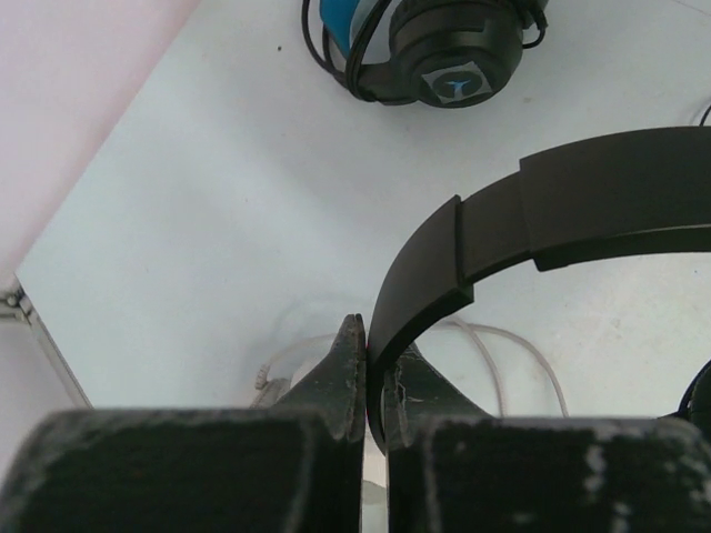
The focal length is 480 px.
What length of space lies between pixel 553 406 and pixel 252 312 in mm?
290

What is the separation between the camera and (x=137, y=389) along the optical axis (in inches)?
21.27

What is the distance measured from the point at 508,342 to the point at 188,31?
492mm

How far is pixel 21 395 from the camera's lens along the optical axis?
0.602 metres

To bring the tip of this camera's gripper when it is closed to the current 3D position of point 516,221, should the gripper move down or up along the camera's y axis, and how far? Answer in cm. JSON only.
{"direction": "up", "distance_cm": 2.5}

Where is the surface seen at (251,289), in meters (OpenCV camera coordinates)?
(-0.103, 0.023, 0.487)

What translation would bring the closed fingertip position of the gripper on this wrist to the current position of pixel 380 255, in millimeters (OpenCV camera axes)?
(16, -27, 280)

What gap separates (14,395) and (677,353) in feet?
2.296

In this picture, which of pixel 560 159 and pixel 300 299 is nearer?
pixel 560 159

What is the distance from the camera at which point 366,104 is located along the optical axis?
45.1 centimetres

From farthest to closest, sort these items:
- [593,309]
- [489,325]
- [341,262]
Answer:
[341,262] > [489,325] > [593,309]

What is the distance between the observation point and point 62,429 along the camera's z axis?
0.035 m

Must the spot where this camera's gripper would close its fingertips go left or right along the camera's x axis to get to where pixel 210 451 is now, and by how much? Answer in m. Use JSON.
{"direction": "left", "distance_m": 0.017}

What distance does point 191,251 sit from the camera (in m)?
0.525

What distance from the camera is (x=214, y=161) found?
523mm

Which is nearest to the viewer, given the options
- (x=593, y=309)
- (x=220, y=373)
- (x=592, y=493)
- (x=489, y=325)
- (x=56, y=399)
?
(x=592, y=493)

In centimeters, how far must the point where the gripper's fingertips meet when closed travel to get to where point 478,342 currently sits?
25.4

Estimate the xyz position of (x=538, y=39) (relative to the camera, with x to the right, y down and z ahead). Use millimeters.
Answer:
(134, -167, 341)

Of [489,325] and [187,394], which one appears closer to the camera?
[489,325]

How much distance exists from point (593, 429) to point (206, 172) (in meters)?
0.537

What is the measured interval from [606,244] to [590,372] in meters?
0.324

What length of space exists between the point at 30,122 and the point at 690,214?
2.096 ft

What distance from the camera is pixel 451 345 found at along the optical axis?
394 mm

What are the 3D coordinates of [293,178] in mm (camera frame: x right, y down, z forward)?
(-60, -87, 477)

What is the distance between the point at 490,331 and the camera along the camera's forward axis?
0.379 m

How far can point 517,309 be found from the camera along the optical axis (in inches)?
14.70

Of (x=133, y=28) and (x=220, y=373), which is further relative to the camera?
(x=133, y=28)
